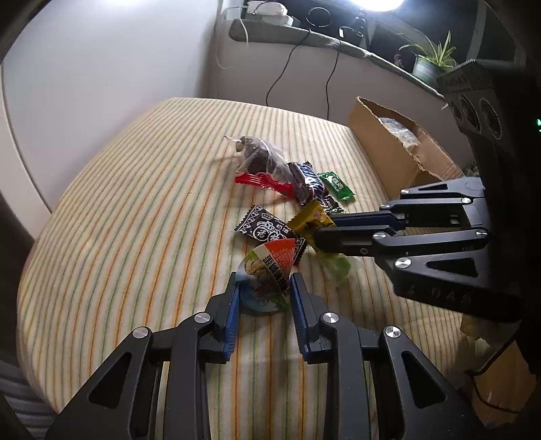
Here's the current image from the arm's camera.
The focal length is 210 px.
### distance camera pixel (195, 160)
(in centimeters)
Around 19.6 cm.

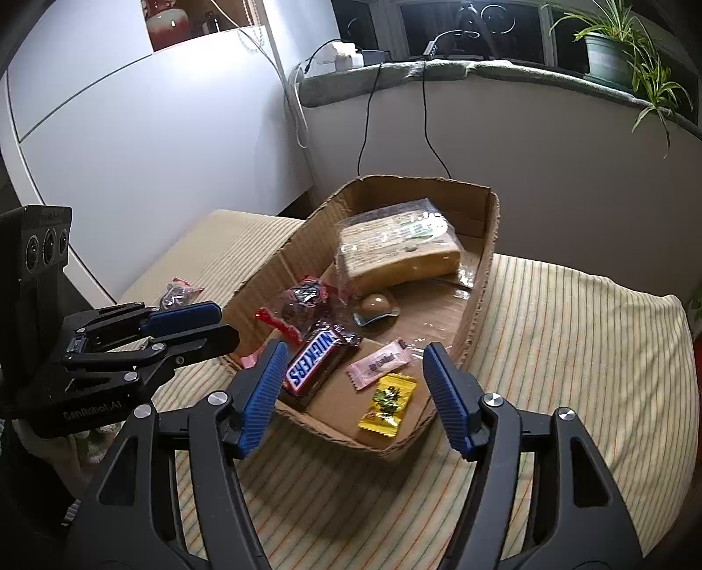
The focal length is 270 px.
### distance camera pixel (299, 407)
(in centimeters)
Around 18.3 cm.

